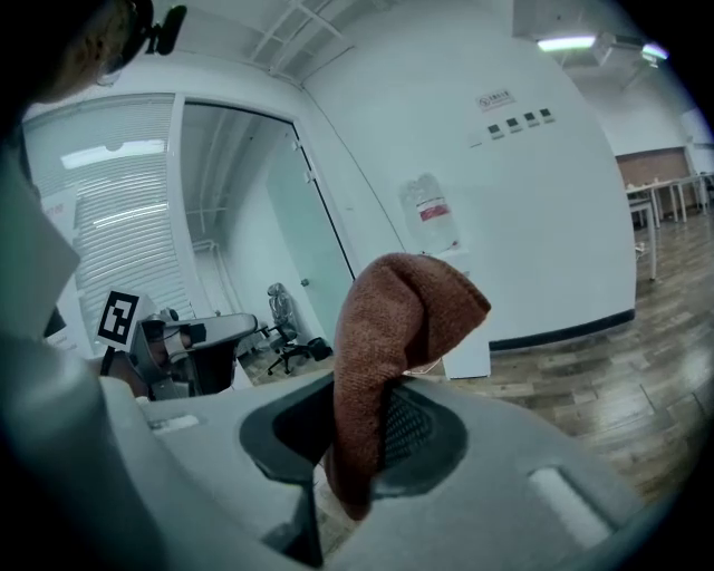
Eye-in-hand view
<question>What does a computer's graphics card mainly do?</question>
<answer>Renders images for the display</answer>
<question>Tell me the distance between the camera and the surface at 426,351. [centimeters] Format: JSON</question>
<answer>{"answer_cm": 9.6}</answer>
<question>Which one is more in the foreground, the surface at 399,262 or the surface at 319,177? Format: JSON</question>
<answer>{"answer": "surface at 399,262"}</answer>
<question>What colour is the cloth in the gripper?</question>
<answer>Reddish brown</answer>
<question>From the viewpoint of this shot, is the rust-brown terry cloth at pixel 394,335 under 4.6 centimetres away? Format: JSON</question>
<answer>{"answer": false}</answer>
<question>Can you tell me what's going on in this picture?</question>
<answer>A gripper holds a folded cloth in a bright office-like room with white walls, a glass door, a water dispenser and a wood-look floor.</answer>
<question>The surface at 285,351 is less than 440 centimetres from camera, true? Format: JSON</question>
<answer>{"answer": true}</answer>
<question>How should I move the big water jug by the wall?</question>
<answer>Lift it upright, using both hands</answer>
